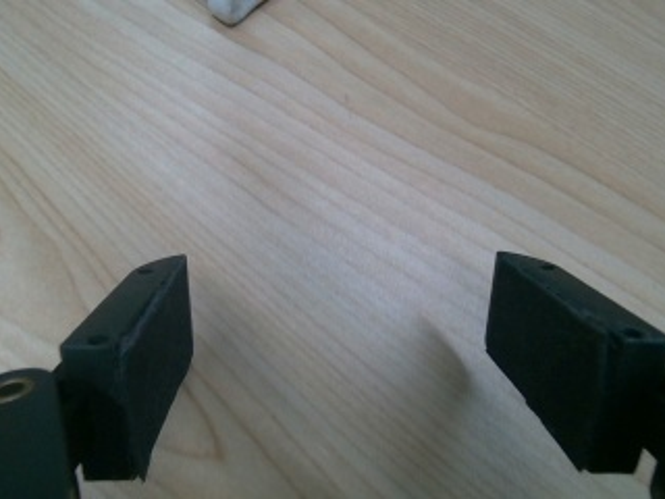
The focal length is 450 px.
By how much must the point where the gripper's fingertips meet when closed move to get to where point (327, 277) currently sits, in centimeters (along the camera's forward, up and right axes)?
(0.7, -0.1, -0.3)

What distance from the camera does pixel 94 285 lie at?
109mm

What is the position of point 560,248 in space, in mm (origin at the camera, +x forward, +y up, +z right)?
(133, 0, 65)

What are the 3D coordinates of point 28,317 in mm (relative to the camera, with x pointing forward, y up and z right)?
(104, -16, -73)

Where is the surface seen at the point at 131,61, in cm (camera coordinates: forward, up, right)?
(14.2, 6.1, -6.5)

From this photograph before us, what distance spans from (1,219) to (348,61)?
116 mm

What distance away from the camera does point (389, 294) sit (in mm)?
120

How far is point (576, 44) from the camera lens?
0.568 ft

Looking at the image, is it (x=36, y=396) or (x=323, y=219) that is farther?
(x=323, y=219)

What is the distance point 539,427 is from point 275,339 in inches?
2.61

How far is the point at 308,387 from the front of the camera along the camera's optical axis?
0.107m

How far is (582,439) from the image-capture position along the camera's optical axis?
7.1 cm

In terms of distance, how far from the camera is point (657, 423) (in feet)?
0.217

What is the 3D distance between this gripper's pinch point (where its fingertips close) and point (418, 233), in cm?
3.0

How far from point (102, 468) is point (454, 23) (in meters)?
0.175

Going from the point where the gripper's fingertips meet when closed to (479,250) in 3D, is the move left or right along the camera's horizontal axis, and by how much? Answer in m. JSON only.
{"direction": "right", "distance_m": 0.040}

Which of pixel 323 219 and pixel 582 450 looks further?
pixel 323 219

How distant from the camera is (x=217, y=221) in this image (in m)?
0.122

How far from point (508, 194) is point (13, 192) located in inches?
5.55

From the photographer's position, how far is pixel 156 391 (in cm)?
7.1

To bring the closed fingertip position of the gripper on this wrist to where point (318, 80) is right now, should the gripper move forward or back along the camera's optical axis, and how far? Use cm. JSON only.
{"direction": "forward", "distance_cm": 3.6}

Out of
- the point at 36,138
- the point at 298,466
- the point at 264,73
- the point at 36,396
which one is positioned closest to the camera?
the point at 36,396

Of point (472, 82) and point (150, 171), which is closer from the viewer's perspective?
point (150, 171)

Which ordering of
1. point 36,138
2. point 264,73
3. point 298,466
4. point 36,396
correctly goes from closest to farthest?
point 36,396
point 298,466
point 36,138
point 264,73

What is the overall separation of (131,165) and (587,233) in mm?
134

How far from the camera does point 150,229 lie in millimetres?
118

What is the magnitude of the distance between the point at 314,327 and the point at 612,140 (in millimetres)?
119
